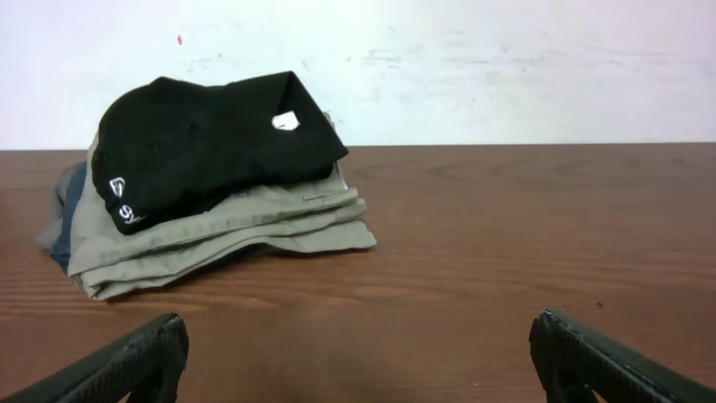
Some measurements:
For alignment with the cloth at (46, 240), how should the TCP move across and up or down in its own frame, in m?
0.328 metres left, 0.128 metres down.
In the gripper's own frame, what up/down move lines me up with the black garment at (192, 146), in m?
0.028 metres down.
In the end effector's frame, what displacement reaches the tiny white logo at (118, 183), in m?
0.209 metres left, 0.050 metres down, 0.215 metres forward.
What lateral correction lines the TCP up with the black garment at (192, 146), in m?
0.155 metres left.
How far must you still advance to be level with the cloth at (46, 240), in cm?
24.7 centimetres.
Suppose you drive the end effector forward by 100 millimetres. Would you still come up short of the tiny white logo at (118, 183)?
Yes.
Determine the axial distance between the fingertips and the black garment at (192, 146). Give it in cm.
25.2 centimetres.
